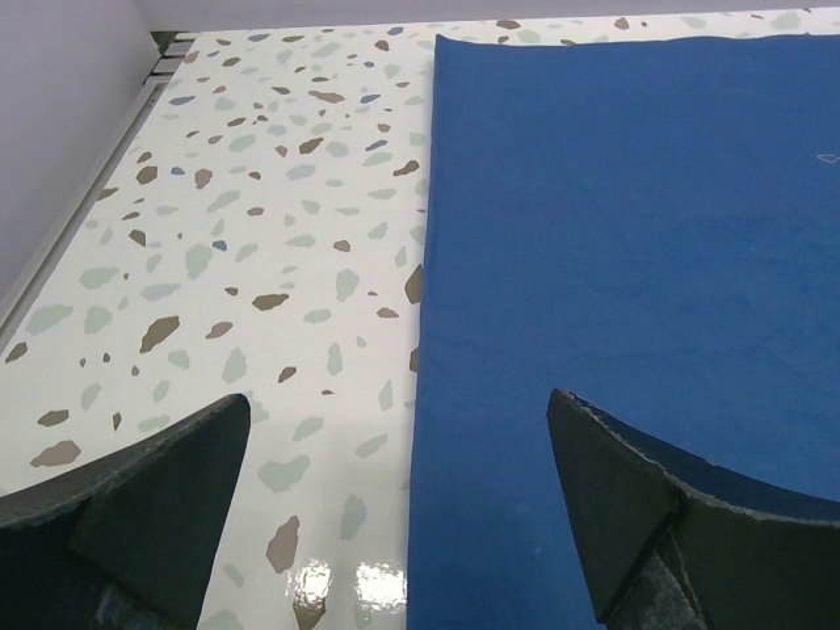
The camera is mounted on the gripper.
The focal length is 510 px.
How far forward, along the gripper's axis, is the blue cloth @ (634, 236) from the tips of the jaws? Roughly 5.4 inches
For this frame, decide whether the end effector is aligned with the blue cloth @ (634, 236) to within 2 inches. No
